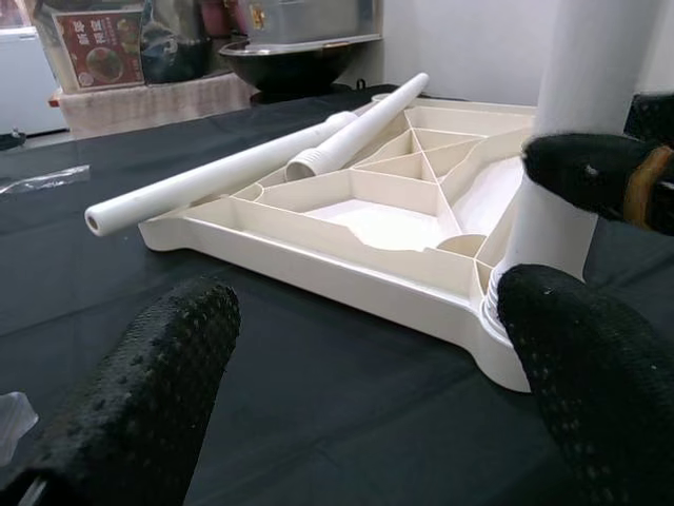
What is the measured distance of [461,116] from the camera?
0.61m

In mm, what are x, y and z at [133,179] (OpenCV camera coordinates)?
(-251, -87, 511)

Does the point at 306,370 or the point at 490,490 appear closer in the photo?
the point at 490,490

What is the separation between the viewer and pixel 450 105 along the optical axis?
0.65 m

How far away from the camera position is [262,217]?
371mm

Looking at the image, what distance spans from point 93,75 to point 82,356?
3.502 feet

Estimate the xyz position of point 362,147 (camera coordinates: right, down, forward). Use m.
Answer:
(0.023, -0.121, 0.494)

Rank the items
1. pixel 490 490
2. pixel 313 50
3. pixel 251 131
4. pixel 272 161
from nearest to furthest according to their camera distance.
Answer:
pixel 490 490, pixel 272 161, pixel 251 131, pixel 313 50

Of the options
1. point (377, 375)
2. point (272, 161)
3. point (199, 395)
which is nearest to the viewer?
point (199, 395)

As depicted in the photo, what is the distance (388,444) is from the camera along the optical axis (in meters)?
0.20

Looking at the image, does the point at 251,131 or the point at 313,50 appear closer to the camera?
the point at 251,131

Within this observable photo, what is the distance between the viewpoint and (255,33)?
0.99 m

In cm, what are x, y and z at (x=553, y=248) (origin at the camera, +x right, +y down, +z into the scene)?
(9.9, -0.2, 20.2)

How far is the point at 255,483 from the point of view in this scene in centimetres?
18.6

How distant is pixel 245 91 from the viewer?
3.948 feet

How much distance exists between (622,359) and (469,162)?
1.344 ft

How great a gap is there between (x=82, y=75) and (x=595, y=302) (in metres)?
1.29

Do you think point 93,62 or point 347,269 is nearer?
point 347,269

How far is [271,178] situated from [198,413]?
1.189ft

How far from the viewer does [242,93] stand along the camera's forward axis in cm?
120.1

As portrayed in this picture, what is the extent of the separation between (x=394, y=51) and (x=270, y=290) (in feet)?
2.62

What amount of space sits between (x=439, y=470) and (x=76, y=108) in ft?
3.93

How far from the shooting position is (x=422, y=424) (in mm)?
209
